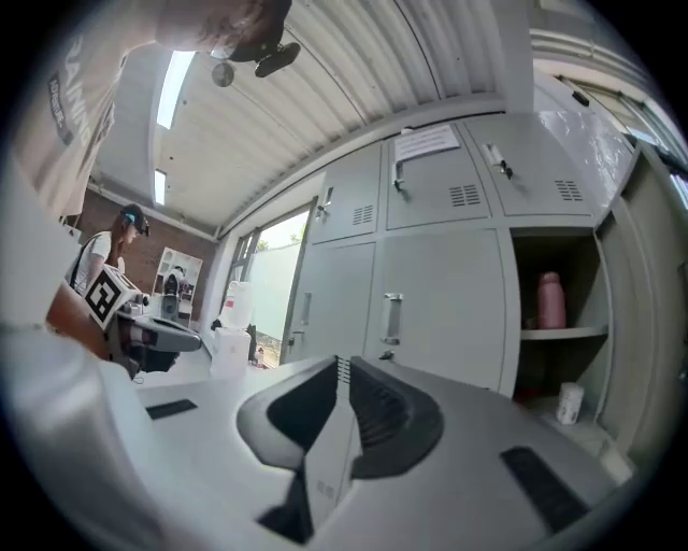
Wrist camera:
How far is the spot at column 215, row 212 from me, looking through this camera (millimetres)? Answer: Around 2903 mm
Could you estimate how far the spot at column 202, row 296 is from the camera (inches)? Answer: Around 128.1 in
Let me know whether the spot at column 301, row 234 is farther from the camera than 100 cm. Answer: Yes
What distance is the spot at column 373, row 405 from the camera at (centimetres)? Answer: Around 7.7 cm
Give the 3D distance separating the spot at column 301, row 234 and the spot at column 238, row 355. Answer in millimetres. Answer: Around 1557 mm
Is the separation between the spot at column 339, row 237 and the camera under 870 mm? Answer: Yes
